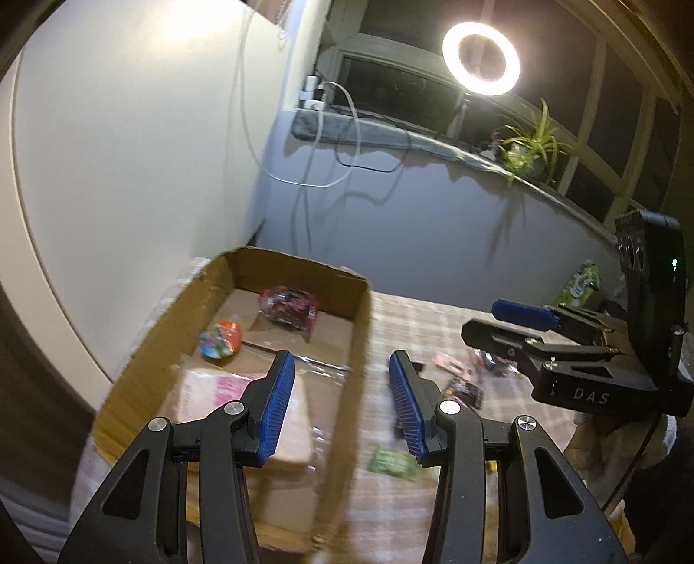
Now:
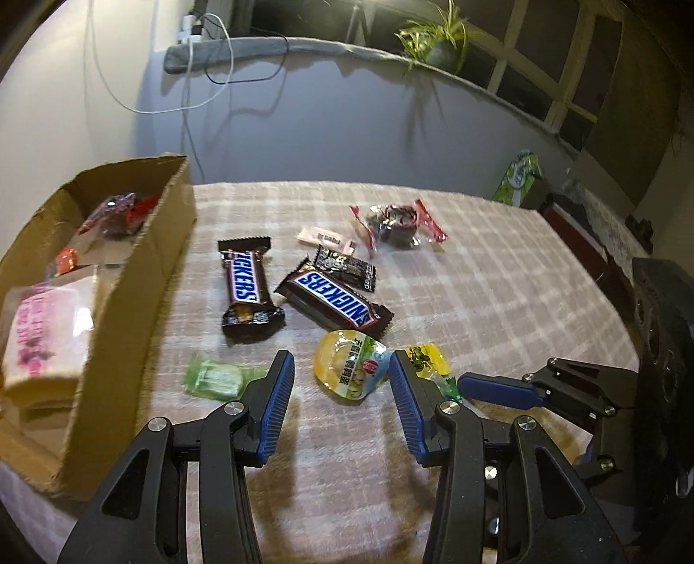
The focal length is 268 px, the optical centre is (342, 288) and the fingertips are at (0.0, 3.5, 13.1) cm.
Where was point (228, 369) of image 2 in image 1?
[398, 455]
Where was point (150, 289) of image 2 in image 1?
[354, 399]
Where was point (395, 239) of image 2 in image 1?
[495, 369]
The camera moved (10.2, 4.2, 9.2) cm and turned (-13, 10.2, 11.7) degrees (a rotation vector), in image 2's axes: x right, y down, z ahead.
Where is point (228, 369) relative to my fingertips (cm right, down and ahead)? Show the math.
Same point in image 1: (398, 455)
Lens distortion: too large to triangulate
Estimated depth ~ 14.2 cm
Right of the camera ~ -6.6 cm
Down from the camera ~ 4.7 cm
From the fingertips = (right, down, depth) - fingertips = (-6.6, 4.7, 14.2) - (0.0, 3.5, 13.1) = (-6.6, 1.2, 1.1) cm
Between the fingers? no
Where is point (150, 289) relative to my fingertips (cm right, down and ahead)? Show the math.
Same point in image 1: (354, 399)
Lens distortion: too large to triangulate
Estimated depth ~ 13.7 cm
Right of the camera ~ -12.1 cm
Down from the camera ~ 0.1 cm
From the fingertips = (right, down, depth) - fingertips = (-12.1, 0.1, 13.7) - (0.0, 3.5, 13.1) = (-12.1, -3.4, 0.6) cm
Between the fingers? no
